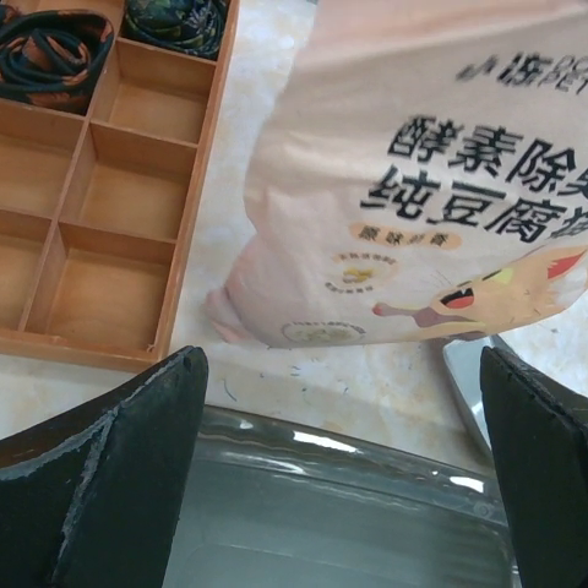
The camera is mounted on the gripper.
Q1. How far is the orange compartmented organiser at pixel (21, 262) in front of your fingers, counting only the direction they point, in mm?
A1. 189 millimeters along the approach axis.

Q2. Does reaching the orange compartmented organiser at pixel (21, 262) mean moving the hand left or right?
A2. The orange compartmented organiser at pixel (21, 262)? left.

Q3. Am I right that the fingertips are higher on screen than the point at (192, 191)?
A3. No.

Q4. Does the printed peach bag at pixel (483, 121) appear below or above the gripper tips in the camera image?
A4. The printed peach bag at pixel (483, 121) appears above the gripper tips in the camera image.

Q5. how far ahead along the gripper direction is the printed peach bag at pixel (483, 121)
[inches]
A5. 2.7 inches ahead.

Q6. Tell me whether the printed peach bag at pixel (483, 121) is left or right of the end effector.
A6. Pretty sure it's right.

